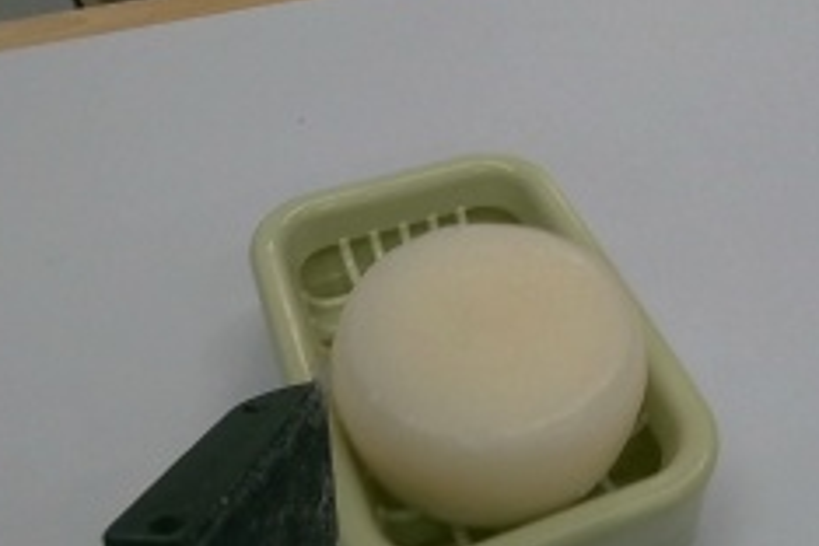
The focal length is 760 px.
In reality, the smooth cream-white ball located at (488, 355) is 6.6 centimeters wide.
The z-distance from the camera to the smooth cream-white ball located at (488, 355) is 15.4 centimeters.
